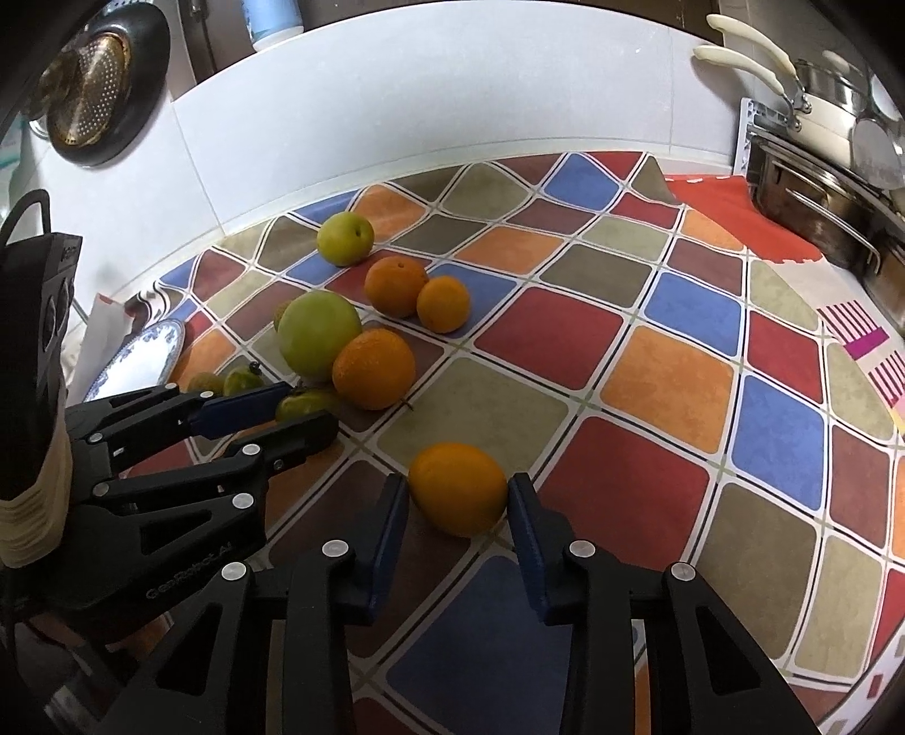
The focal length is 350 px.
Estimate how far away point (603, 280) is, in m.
0.218
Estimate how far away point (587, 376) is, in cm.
16.8
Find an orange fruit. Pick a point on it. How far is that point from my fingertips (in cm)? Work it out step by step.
Where the fingertips would meet: at (460, 485), depth ≈ 12.9 cm
Orange fruit: at (375, 368), depth ≈ 15.2 cm
Ahead = object depth − fingertip depth = 15.2 − 12.9 = 2.3 cm
Right of the fingertips ≈ -3.7 cm
Down from the fingertips ≈ -4.6 cm
Straight-line distance = √(ahead² + right² + down²) = √(2.3² + (-3.7)² + (-4.6)²) = 6.3 cm
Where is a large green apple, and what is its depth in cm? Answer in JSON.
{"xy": [318, 323], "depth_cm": 16.4}
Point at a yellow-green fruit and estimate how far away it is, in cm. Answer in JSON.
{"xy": [243, 379], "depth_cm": 17.5}
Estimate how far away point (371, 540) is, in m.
0.081
